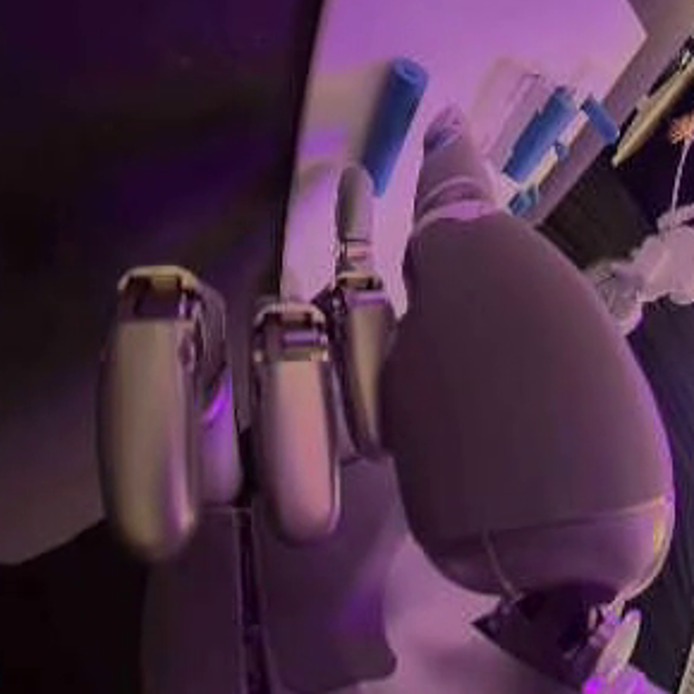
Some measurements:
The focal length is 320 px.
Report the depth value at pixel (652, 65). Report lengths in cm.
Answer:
26.7 centimetres.
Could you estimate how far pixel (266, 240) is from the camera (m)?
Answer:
0.147 metres.
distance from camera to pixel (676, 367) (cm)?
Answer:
145.4 centimetres.
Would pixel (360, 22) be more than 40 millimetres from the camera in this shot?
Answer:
Yes.
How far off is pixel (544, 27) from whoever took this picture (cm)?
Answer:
10.9 centimetres.
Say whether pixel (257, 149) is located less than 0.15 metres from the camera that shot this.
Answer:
Yes.
